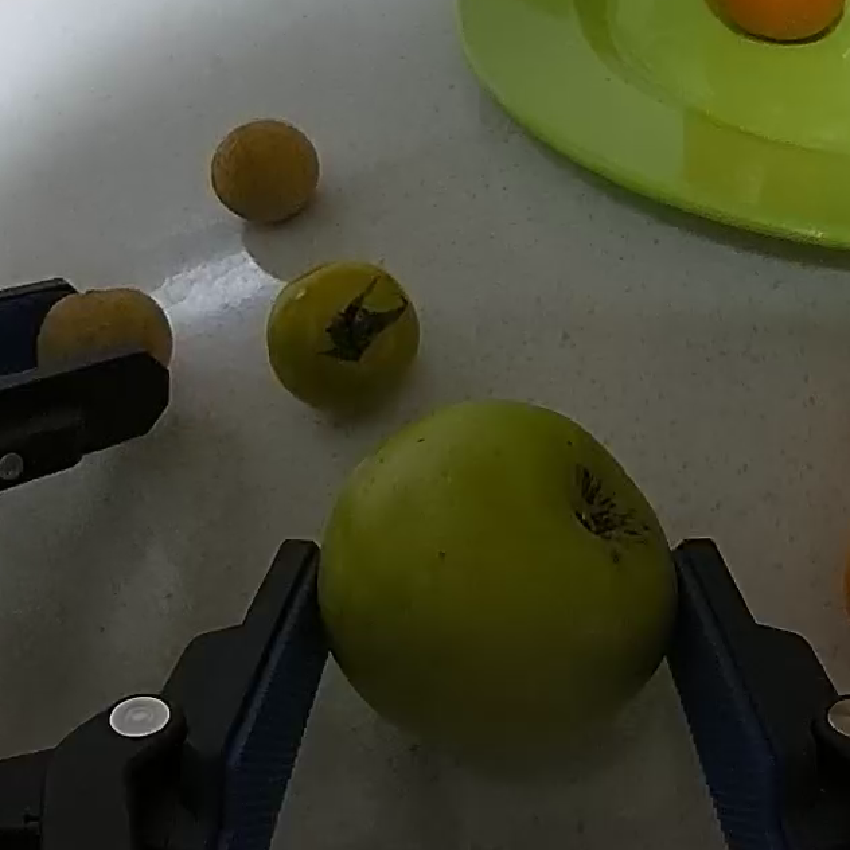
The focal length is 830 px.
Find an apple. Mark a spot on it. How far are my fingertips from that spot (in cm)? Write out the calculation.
Where the fingertips would meet: at (503, 563), depth ≈ 12.9 cm
Apple: at (495, 565), depth ≈ 9.0 cm
Forward = object depth - fingertip depth = 9.0 - 12.9 = -3.9 cm
Right of the fingertips ≈ -0.1 cm
Down from the fingertips ≈ -1.1 cm
Straight-line distance = √(forward² + right² + down²) = √((-3.9)² + (-0.1)² + (-1.1)²) = 4.1 cm
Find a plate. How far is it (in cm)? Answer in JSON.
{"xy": [553, 110], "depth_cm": 18.7}
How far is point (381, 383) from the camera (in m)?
0.157
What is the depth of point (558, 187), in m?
0.197
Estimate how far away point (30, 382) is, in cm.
12.5
